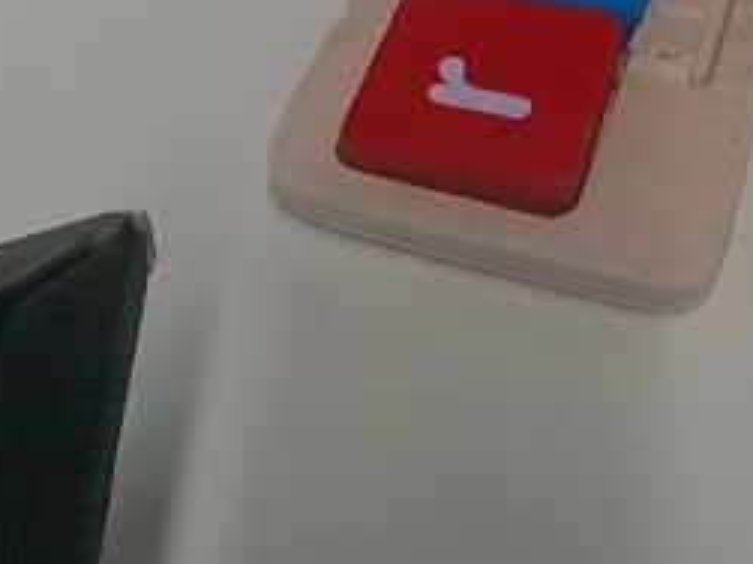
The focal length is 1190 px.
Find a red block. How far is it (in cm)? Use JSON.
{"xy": [490, 85], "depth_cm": 15.1}
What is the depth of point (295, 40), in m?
0.174
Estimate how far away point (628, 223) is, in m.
0.143
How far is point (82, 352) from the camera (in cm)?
8.8
